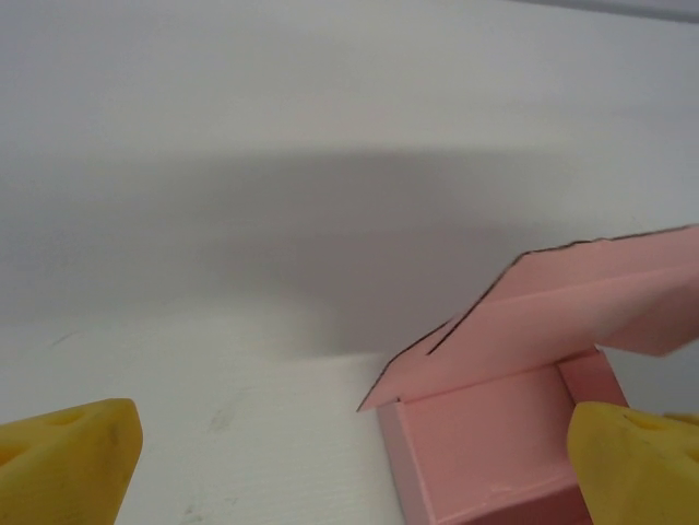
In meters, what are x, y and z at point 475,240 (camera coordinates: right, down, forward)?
(0.104, -0.018, 0.344)

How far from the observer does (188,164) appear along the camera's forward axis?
30.6 centimetres

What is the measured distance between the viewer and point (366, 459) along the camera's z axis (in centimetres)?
26.2

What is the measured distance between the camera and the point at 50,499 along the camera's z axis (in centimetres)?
6.8

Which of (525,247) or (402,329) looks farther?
(525,247)

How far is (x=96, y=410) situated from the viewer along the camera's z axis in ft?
0.272

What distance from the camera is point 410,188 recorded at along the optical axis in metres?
0.347

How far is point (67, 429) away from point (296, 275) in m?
0.222

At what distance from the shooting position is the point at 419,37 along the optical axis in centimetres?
41.9

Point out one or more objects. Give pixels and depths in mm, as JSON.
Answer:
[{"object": "tray", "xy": [492, 439], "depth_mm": 286}]

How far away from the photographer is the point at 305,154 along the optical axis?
33.4cm

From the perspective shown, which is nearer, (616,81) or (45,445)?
(45,445)

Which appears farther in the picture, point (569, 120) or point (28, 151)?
point (569, 120)

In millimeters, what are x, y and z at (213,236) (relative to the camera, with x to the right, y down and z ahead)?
(-90, -17, 290)

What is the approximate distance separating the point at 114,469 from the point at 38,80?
0.325m

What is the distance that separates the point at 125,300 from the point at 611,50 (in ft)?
1.866

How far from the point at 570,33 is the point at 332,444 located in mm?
511

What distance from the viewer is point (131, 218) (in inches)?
11.06
